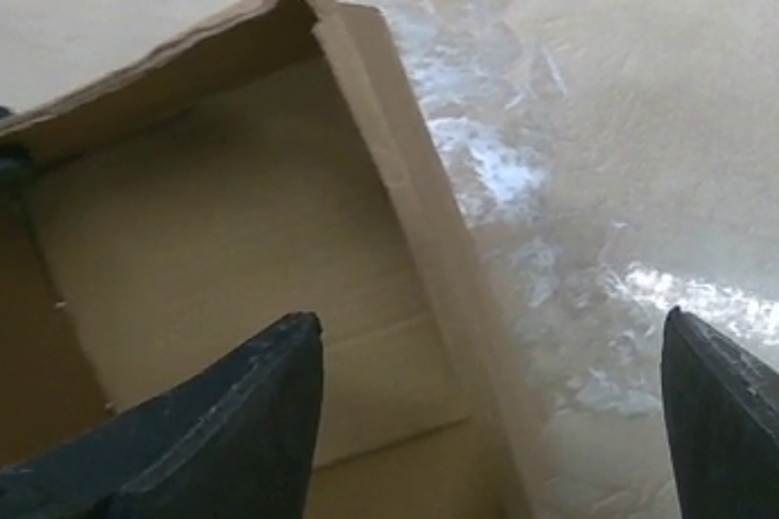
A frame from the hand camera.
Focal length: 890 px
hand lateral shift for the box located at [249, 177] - 2.3 inches left
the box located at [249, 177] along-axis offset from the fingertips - 2.4 inches
